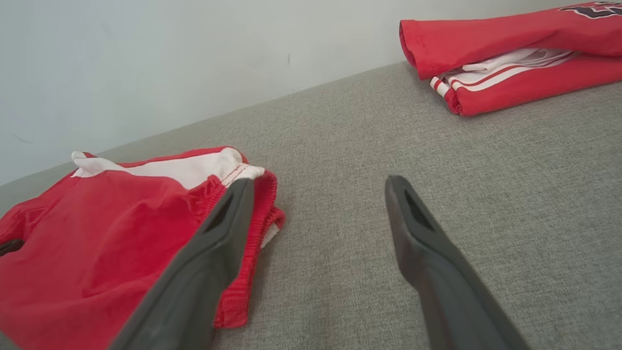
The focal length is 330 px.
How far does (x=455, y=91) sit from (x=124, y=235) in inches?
9.43

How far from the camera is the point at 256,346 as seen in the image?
0.556 feet

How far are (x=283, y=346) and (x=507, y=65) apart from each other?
0.248m

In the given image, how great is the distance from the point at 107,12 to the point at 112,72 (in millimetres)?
97

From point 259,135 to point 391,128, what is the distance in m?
0.130

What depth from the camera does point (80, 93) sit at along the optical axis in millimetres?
576

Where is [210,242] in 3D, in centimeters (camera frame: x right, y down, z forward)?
(-2.4, 1.6, 8.2)

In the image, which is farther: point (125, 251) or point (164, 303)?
point (125, 251)

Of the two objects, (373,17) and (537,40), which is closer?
(537,40)

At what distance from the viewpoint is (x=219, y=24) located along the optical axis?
0.498 metres

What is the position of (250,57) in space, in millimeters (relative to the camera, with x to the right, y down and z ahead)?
(-97, -189, 528)

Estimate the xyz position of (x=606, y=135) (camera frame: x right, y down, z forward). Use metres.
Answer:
(0.179, -0.023, 0.187)

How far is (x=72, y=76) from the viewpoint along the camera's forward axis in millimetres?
559

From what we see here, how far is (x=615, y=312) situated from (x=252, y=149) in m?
0.262

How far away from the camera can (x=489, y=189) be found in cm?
18.8

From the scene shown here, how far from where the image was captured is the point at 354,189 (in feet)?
0.728

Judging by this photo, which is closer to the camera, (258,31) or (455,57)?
(455,57)

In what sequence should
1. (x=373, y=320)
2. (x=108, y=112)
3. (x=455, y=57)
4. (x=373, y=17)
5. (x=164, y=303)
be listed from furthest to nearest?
(x=108, y=112), (x=373, y=17), (x=455, y=57), (x=373, y=320), (x=164, y=303)

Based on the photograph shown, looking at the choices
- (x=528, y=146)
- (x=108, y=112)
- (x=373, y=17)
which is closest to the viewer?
(x=528, y=146)

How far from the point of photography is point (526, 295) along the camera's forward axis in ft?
0.471

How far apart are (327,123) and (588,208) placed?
0.197 metres

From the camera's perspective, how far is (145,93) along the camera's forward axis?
572 millimetres

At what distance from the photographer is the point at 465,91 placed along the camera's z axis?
23.6cm
